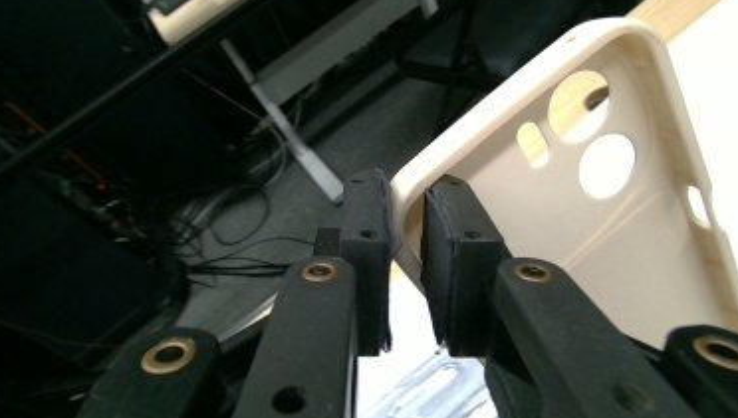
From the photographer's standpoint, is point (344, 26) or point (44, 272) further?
point (344, 26)

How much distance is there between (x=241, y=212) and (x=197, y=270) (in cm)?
27.5

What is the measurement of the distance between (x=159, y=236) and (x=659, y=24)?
169.5cm

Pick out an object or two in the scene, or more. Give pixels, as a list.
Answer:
- phone case (600, 232)

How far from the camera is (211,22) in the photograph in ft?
2.837

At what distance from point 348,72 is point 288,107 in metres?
0.394

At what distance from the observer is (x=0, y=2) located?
46.90 inches

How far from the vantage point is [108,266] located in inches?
51.45

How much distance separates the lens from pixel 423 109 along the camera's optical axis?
1625 millimetres

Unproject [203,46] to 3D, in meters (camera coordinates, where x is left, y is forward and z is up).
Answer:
(0.332, 0.867, 0.327)

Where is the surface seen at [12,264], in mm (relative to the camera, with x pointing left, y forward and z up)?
(917, 1115, -143)

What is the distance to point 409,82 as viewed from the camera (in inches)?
70.37

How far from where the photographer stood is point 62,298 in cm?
122.7

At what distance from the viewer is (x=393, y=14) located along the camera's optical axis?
1.649m

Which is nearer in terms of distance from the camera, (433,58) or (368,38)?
(433,58)

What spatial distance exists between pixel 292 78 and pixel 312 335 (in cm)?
164.2

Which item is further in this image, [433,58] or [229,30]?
[433,58]

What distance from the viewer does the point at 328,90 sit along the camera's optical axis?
2024mm
